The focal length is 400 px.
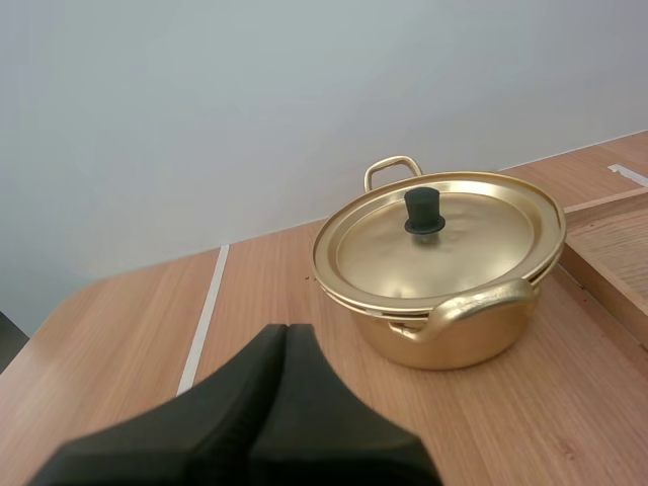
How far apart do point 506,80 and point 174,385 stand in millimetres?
440

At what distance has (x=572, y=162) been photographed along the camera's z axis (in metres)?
0.447

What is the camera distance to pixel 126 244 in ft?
1.623

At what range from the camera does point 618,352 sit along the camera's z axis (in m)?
0.238

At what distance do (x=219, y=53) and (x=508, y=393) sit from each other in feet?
1.249

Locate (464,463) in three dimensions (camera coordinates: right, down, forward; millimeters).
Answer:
(71, 119, 209)

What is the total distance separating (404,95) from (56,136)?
1.229 feet

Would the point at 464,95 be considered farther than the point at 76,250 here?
No

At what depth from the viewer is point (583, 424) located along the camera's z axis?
209 millimetres

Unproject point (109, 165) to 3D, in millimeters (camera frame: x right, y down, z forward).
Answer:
(-248, -86, 438)

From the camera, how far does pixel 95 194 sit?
456mm

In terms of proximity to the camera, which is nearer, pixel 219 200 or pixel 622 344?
pixel 622 344

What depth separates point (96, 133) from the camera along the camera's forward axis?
41.7cm

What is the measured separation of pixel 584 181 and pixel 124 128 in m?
0.489

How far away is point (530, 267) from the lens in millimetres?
211

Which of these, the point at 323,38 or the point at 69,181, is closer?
the point at 323,38

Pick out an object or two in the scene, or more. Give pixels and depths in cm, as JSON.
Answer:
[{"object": "small black knob", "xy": [423, 211], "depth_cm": 25.9}, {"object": "pot", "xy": [450, 325], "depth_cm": 19.1}]

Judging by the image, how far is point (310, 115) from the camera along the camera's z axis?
0.424m
